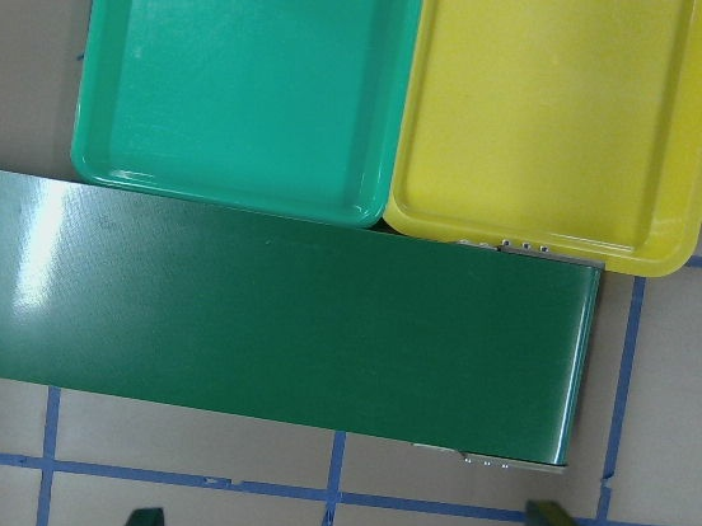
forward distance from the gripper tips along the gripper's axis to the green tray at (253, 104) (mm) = 346
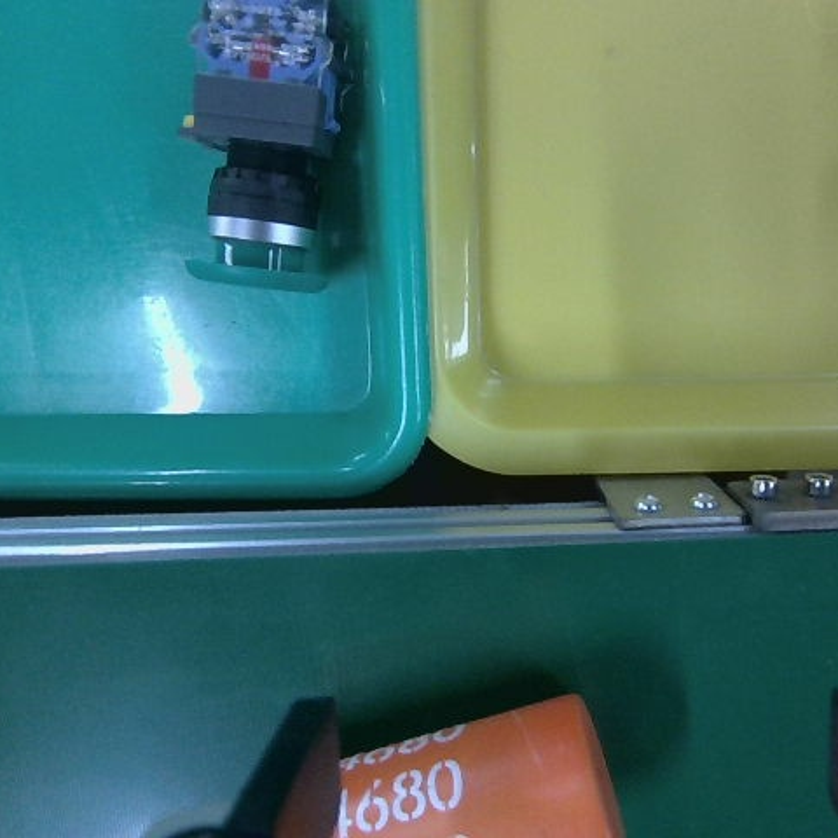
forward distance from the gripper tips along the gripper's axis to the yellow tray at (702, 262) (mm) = 107
